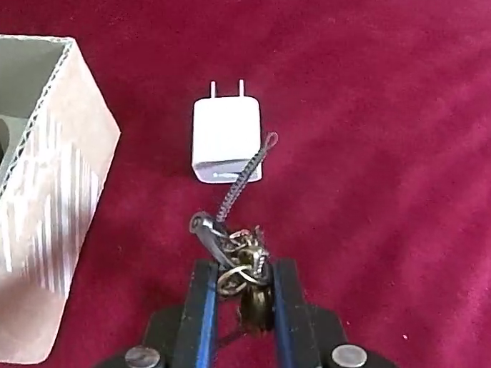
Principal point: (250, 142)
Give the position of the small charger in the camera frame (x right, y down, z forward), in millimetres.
(-8, -12, 175)
